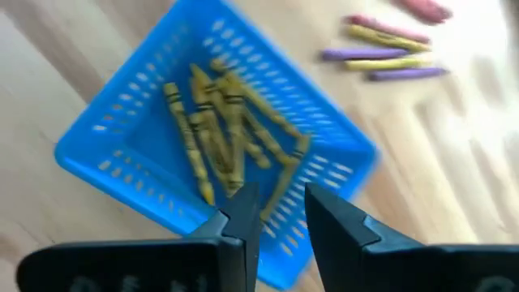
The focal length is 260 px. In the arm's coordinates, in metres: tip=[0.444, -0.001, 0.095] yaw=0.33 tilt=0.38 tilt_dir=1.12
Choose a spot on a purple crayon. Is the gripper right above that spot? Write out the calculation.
Purple crayon: at (332, 53)
Spot straight below the gripper: (244, 159)
Offset right in the picture ≈ 0.076 m
Offset up in the picture ≈ 0.084 m
Picture right, in the arm's axes = (cos(yaw), sin(yaw)) = (cos(0.33), sin(0.33)) = (0.946, 0.324)
Picture up, in the arm's axes = (-sin(yaw), cos(yaw)) = (-0.324, 0.946)
Move = offset right * picture right + offset up * picture up = 0.076 * (0.946, 0.324) + 0.084 * (-0.324, 0.946) = (0.045, 0.104) m
Goal = tip + move = (0.444, -0.001) + (0.045, 0.104) = (0.489, 0.103) m
Distance to move = sqrt(0.045^2 + 0.104^2) = 0.113 m
Lined up (within 0.02 m)? 0.113 >= 0.02, so no
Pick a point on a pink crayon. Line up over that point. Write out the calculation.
Pink crayon: at (358, 19)
Spot straight below the gripper: (244, 159)
Offset right in the picture ≈ 0.100 m
Offset up in the picture ≈ 0.114 m
Picture right, in the arm's axes = (cos(yaw), sin(yaw)) = (cos(0.33), sin(0.33)) = (0.946, 0.324)
Picture up, in the arm's axes = (-sin(yaw), cos(yaw)) = (-0.324, 0.946)
Move = offset right * picture right + offset up * picture up = 0.100 * (0.946, 0.324) + 0.114 * (-0.324, 0.946) = (0.058, 0.140) m
Goal = tip + move = (0.444, -0.001) + (0.058, 0.140) = (0.502, 0.139) m
Distance to move = sqrt(0.058^2 + 0.140^2) = 0.152 m
Lined up before moving (within 0.02 m)? 0.152 >= 0.02, so no
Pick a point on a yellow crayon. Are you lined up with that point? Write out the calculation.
Yellow crayon: at (366, 33)
Spot straight below the gripper: (244, 159)
Offset right in the picture ≈ 0.109 m
Offset up in the picture ≈ 0.103 m
Picture right, in the arm's axes = (cos(yaw), sin(yaw)) = (cos(0.33), sin(0.33)) = (0.946, 0.324)
Picture up, in the arm's axes = (-sin(yaw), cos(yaw)) = (-0.324, 0.946)
Move = offset right * picture right + offset up * picture up = 0.109 * (0.946, 0.324) + 0.103 * (-0.324, 0.946) = (0.070, 0.133) m
Goal = tip + move = (0.444, -0.001) + (0.070, 0.133) = (0.514, 0.132) m
Distance to move = sqrt(0.070^2 + 0.133^2) = 0.150 m
Lined up (within 0.02 m)? 0.150 >= 0.02, so no
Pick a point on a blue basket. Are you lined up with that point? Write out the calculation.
Blue basket: at (119, 148)
Spot straight below the gripper: (244, 159)
Offset right in the picture ≈ -0.083 m
Offset up in the picture ≈ 0.010 m
Picture right, in the arm's axes = (cos(yaw), sin(yaw)) = (cos(0.33), sin(0.33)) = (0.946, 0.324)
Picture up, in the arm's axes = (-sin(yaw), cos(yaw)) = (-0.324, 0.946)
Move = offset right * picture right + offset up * picture up = -0.083 * (0.946, 0.324) + 0.010 * (-0.324, 0.946) = (-0.082, -0.017) m
Goal = tip + move = (0.444, -0.001) + (-0.082, -0.017) = (0.362, -0.018) m
Distance to move = sqrt((-0.082)^2 + (-0.017)^2) = 0.084 m
Lined up (within 0.02 m)? 0.084 >= 0.02, so no
